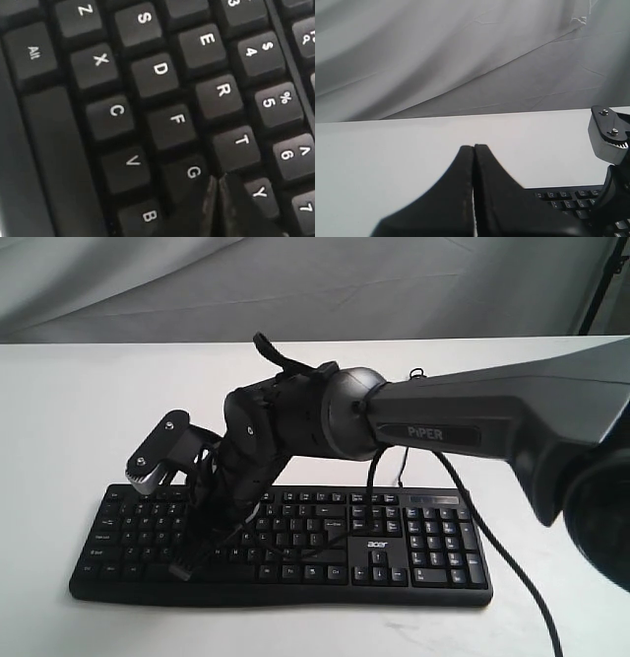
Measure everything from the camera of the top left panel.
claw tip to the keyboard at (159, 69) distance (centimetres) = 6
